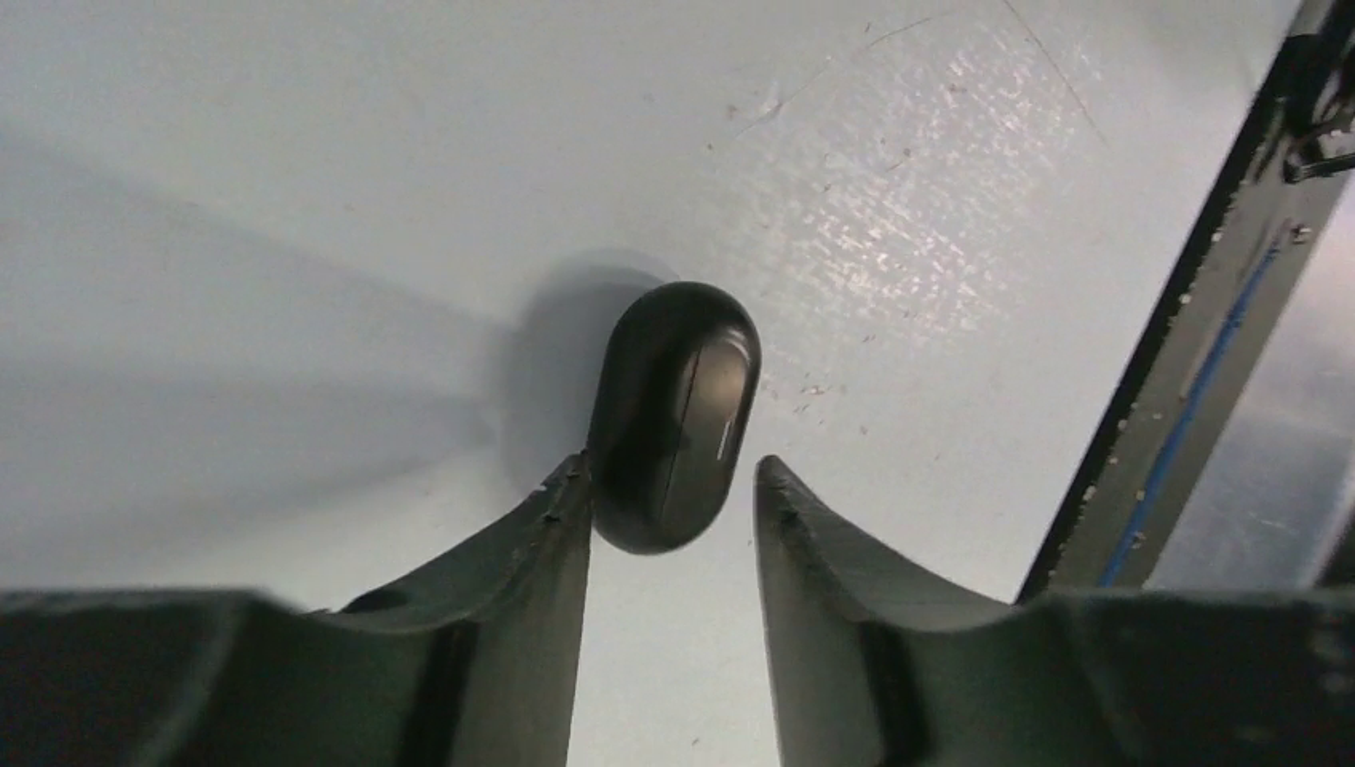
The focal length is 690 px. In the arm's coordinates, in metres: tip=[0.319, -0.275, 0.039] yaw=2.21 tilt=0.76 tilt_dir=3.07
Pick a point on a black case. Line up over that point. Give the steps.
Black case: at (671, 408)
Going straight down, the gripper lands at: (664, 464)
Error right in the picture ~ 0.002 m
Error up in the picture ~ 0.013 m
Picture right, in the arm's axes = (cos(yaw), sin(yaw)) = (cos(2.21), sin(2.21)) = (-0.597, 0.803)
Picture up, in the arm's axes = (-sin(yaw), cos(yaw)) = (-0.803, -0.597)
Move = error right * picture right + error up * picture up = 0.002 * (-0.597, 0.803) + 0.013 * (-0.803, -0.597) = (-0.012, -0.006) m
New position = tip + move = (0.319, -0.275) + (-0.012, -0.006) = (0.307, -0.281) m
Distance to move = sqrt((-0.012)**2 + (-0.006)**2) = 0.013 m
Lined up to begin with (within 0.02 m)? 0.013 < 0.02, so yes
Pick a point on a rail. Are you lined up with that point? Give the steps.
Rail: at (1199, 368)
Going straight down, the gripper lands at: (664, 464)
Error right in the picture ~ 0.343 m
Error up in the picture ~ -0.040 m (as if seen from straight overhead; perspective puts the point's pixel above the landing spot)
Picture right, in the arm's axes = (cos(yaw), sin(yaw)) = (cos(2.21), sin(2.21)) = (-0.597, 0.803)
Picture up, in the arm's axes = (-sin(yaw), cos(yaw)) = (-0.803, -0.597)
Move = error right * picture right + error up * picture up = 0.343 * (-0.597, 0.803) + (-0.040) * (-0.803, -0.597) = (-0.173, 0.299) m
New position = tip + move = (0.319, -0.275) + (-0.173, 0.299) = (0.146, 0.024) m
Distance to move = sqrt((-0.173)**2 + 0.299**2) = 0.345 m
Lined up (within 0.02 m)? 0.345 >= 0.02, so no
